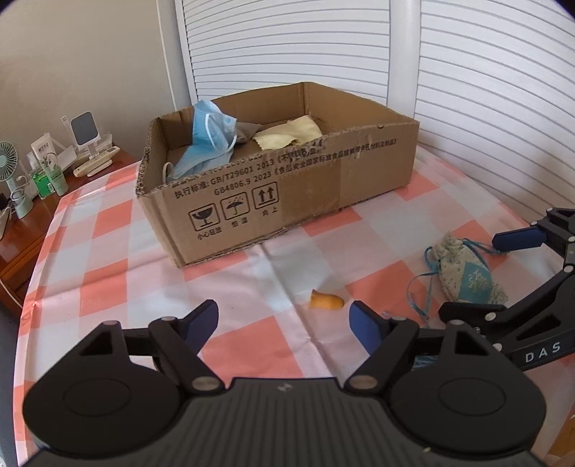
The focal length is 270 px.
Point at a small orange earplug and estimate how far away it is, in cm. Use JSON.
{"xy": [325, 300], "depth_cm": 17.5}
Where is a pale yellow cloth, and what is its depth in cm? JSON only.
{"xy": [287, 134], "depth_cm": 31.5}
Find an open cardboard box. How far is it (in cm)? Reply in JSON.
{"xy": [287, 187], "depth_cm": 20.5}
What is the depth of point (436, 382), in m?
0.054
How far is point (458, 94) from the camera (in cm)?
29.5
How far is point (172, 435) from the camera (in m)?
0.040
